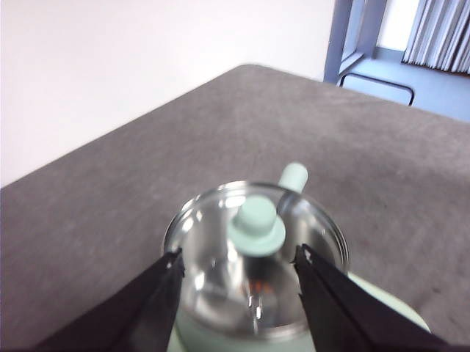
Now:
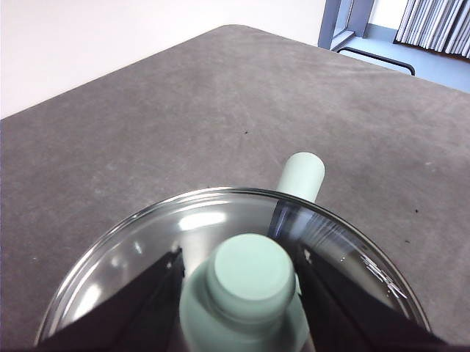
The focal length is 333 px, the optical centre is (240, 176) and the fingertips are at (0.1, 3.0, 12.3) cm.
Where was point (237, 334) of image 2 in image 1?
[251, 236]
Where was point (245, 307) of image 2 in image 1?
[255, 223]
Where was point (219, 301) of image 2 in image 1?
[244, 222]
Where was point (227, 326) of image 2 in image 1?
[247, 233]
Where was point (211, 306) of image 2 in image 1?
[240, 226]
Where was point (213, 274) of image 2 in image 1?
[241, 212]
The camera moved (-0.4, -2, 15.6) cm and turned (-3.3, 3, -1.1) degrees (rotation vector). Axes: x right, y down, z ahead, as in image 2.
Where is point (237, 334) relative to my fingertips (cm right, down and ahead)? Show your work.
Match in image 1: (251, 236)
Lens distortion: small
With the camera's turn undone = (251, 236) rotated by (3.3, -3, 1.1) degrees = (233, 216)
Disparity in y = 216 − 334 = -118 px
Pixels from centre = 216 − 176 = 40 px
Depth = (focal length × move down − pixels from centre × move ahead) ÷ disparity = (333 × (-2) − 40 × 15.6) ÷ (-118) = (-666 − 624) ÷ (-118) = -1290 ÷ (-118) = 10.9 cm
Right of the camera = (x − centre x) × depth ÷ focal length = (237 − 240) × 10.9 ÷ 333 = -0.1 cm
Down from the camera = (y − centre y) × depth ÷ focal length = (334 − 176) × 10.9 ÷ 333 = 5.2 cm
From the fingertips = (right, down, depth) − fingertips = (-0.1, 5.2, 10.9) − (0.1, 3.0, 12.3) = (-0.2, 2.2, -1.4) cm
Between the fingers? maybe
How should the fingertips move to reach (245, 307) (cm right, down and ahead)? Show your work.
Match in image 1: (255, 223)
Lens distortion: small
With the camera's turn undone = (255, 223) rotated by (3.3, -3, 1.1) degrees = (237, 204)
Disparity in y = 204 − 307 = -103 px
Pixels from centre = 204 − 176 = 28 px
Depth = (focal length × move down − pixels from centre × move ahead) ÷ disparity = (333 × (-2) − 28 × 15.6) ÷ (-103) = (-666 − 436.8) ÷ (-103) = -1102.8 ÷ (-103) = 10.7 cm
Right of the camera = (x − centre x) × depth ÷ focal length = (245 − 240) × 10.7 ÷ 333 = 0.2 cm
Down from the camera = (y − centre y) × depth ÷ focal length = (307 − 176) × 10.7 ÷ 333 = 4.2 cm
From the fingertips = (right, down, depth) − fingertips = (0.2, 4.2, 10.7) − (0.1, 3.0, 12.3) = (0.1, 1.2, -1.6) cm
Between the fingers? yes
